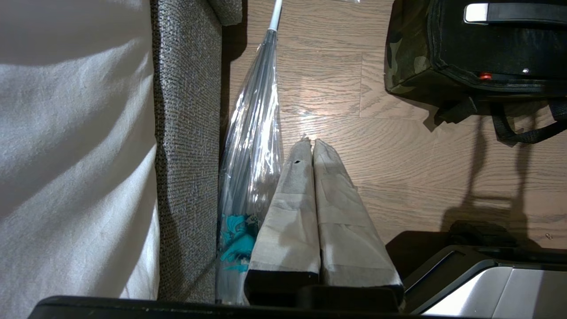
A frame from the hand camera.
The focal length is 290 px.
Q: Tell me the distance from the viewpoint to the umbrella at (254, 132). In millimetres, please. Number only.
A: 541
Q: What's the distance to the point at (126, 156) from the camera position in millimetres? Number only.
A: 211
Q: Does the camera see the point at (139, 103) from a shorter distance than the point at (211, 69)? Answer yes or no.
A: Yes
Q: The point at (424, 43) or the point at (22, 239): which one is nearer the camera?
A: point at (22, 239)
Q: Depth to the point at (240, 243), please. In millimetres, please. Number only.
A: 492
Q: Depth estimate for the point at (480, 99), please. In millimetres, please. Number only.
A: 457
